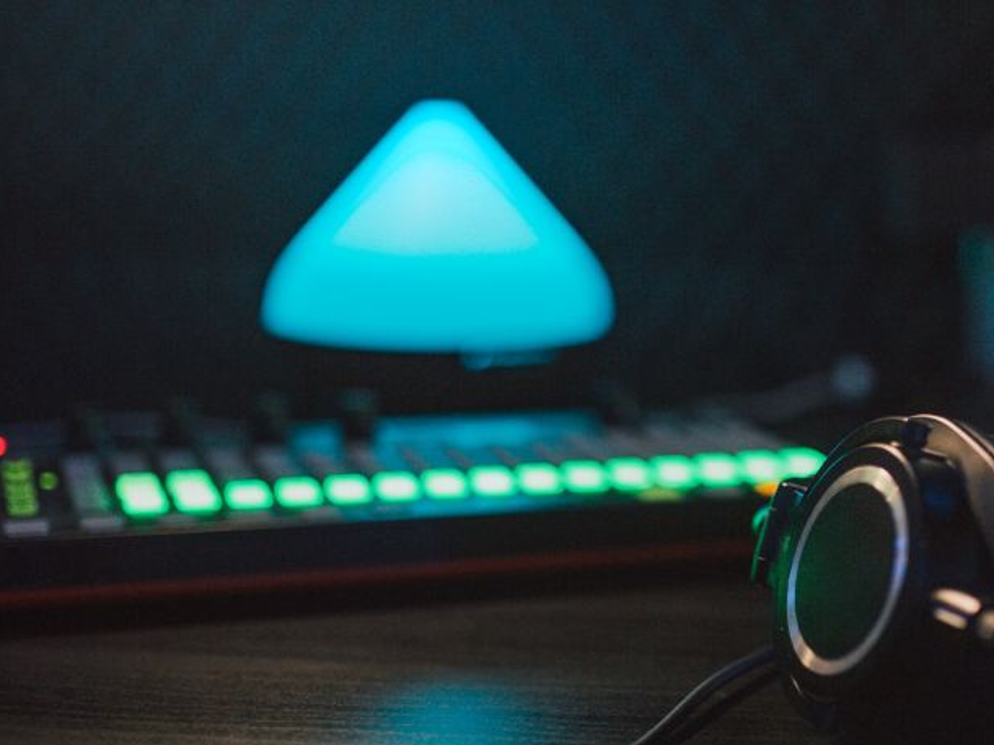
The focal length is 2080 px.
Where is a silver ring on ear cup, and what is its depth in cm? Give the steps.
Pixel: (895, 571)
Opposite edges: (820, 674), (879, 467)
Apparent size = sqrt((879 - 820)**2 + (674 - 467)**2) = 215 px
True size ~ 6.1 cm
Depth = focal length * true size / apparent size = 2080 * 6.1 / 215 = 59.0 cm
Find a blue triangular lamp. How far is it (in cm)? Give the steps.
Pixel: (437, 253)
Opposite edges: (284, 250), (602, 264)
Apparent size = sqrt((602 - 284)**2 + (264 - 250)**2) = 318 px
True size ~ 15.2 cm
Depth = focal length * true size / apparent size = 2080 * 15.2 / 318 = 99.4 cm
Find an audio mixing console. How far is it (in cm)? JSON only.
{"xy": [357, 498], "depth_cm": 79.9}
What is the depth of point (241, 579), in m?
0.76
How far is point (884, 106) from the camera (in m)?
1.22
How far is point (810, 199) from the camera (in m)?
1.22
